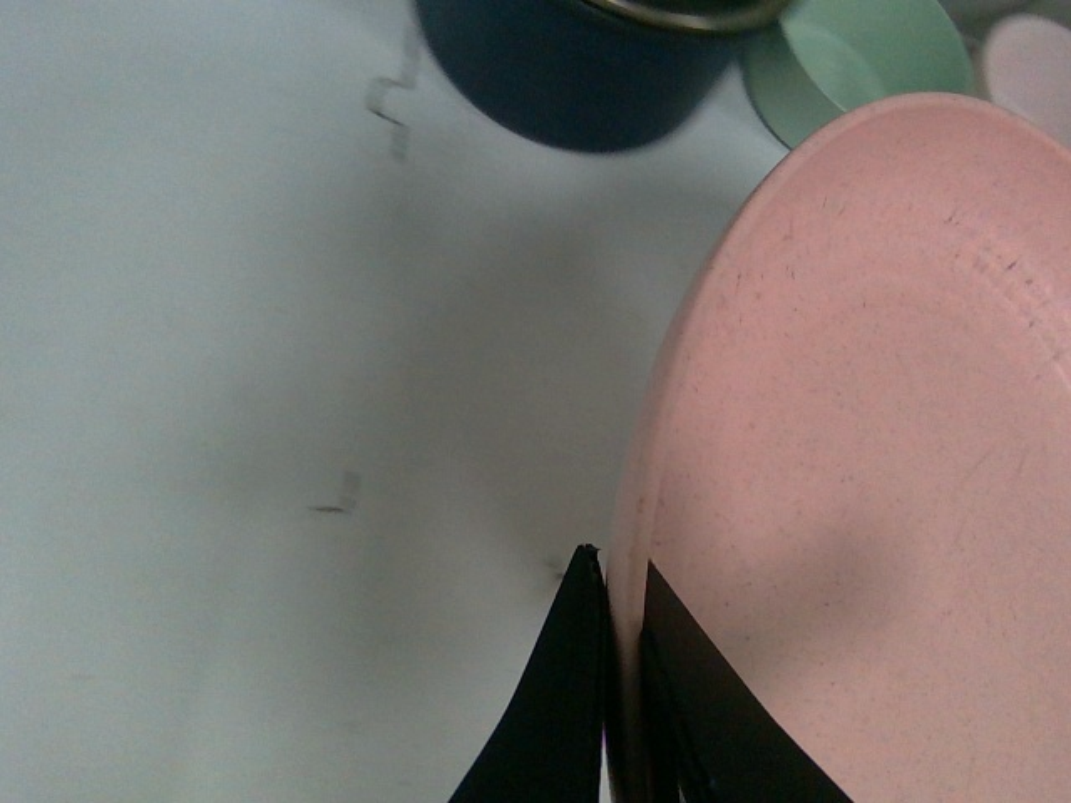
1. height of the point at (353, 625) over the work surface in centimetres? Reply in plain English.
Relative to the work surface, the height of the point at (353, 625) is 0.0 centimetres.
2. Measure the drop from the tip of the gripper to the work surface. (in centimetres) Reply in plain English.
The tool tip's height over the work surface is 15.6 centimetres.
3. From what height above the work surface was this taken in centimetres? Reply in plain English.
The lens's height over the work surface is 25.2 centimetres.
